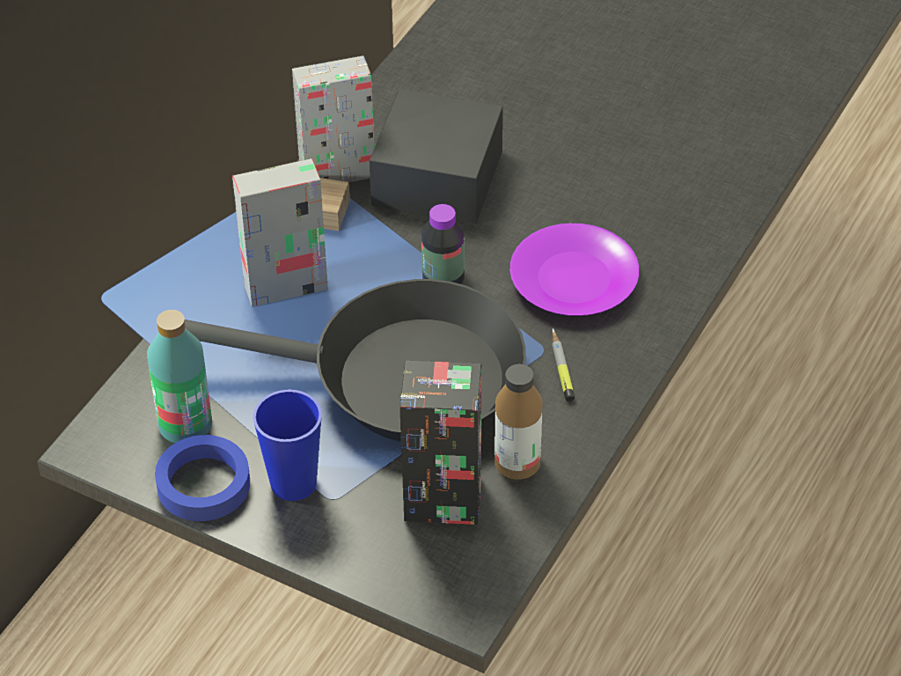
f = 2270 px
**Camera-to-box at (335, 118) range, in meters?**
Around 2.77 m.

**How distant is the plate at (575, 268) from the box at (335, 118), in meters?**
Around 0.35 m.

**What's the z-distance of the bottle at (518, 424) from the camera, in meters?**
Around 2.46 m.

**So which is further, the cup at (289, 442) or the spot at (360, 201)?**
The spot at (360, 201).

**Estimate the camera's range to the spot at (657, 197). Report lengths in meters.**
Around 2.83 m.

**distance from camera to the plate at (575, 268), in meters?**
Around 2.74 m.

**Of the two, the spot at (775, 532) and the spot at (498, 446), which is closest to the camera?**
The spot at (498, 446).

